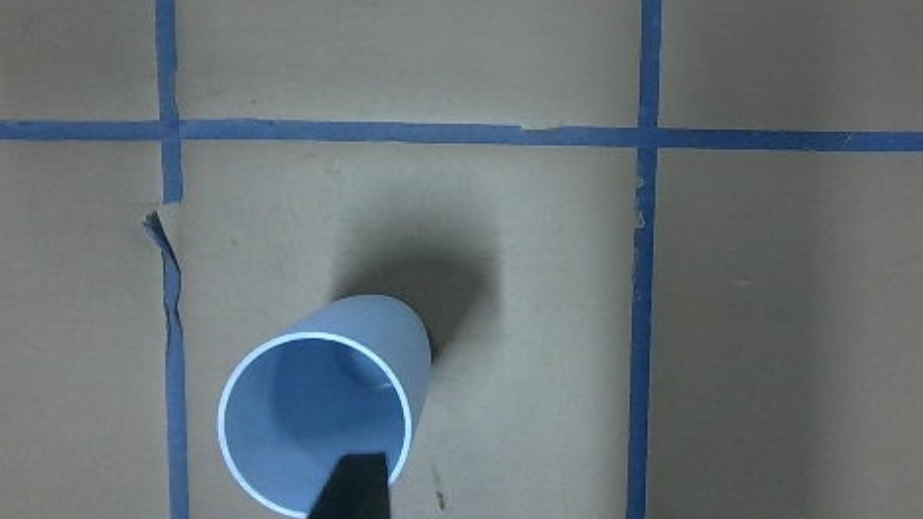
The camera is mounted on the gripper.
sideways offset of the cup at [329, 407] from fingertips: left 14.3 centimeters
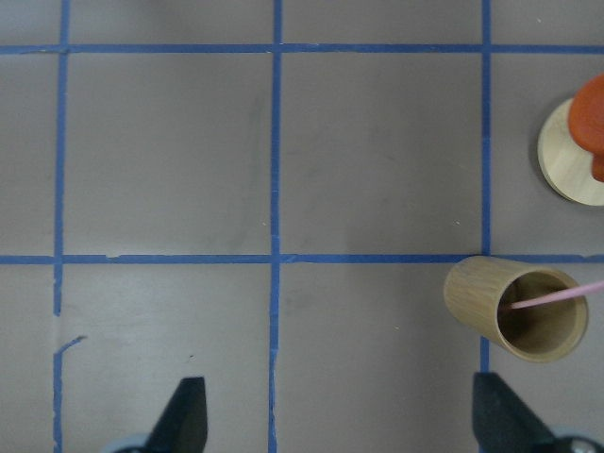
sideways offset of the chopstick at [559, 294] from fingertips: right 20.9 centimeters
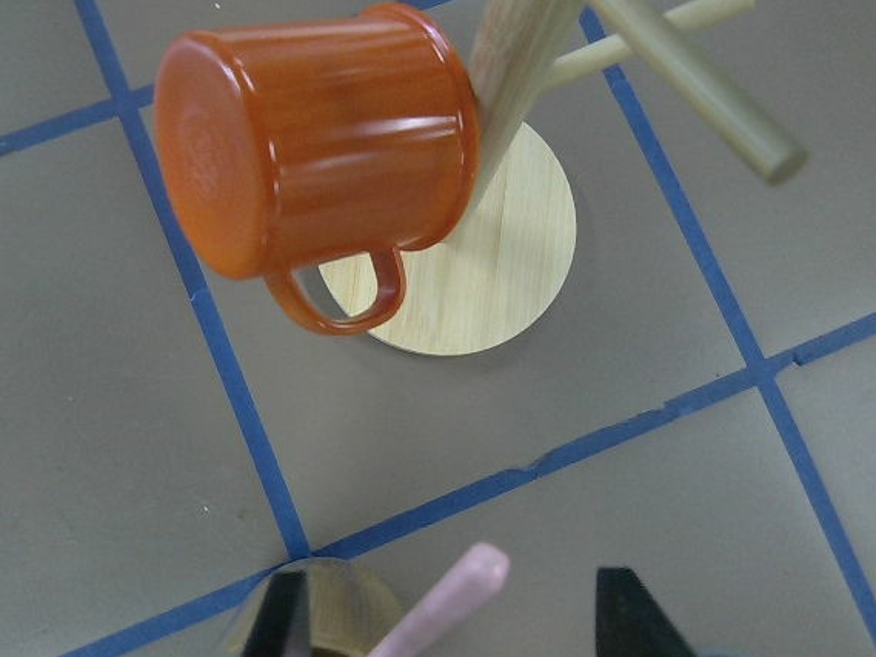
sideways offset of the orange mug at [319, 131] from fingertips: left 3.1 centimeters
